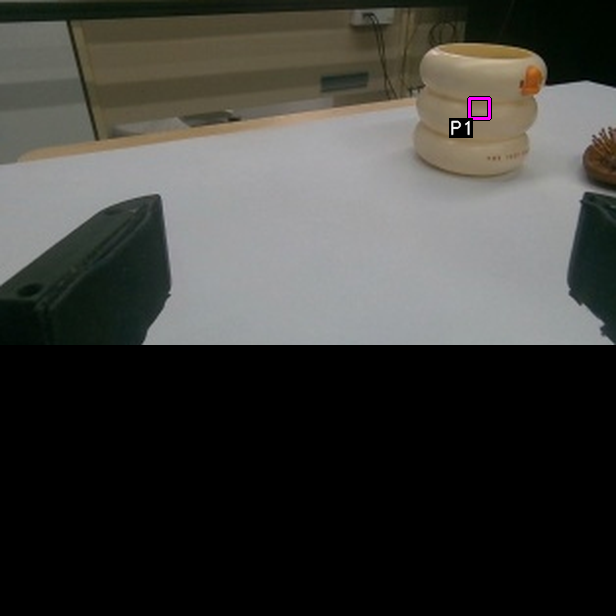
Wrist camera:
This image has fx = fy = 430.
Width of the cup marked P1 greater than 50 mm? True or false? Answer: true
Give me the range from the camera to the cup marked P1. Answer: Around 341 mm.
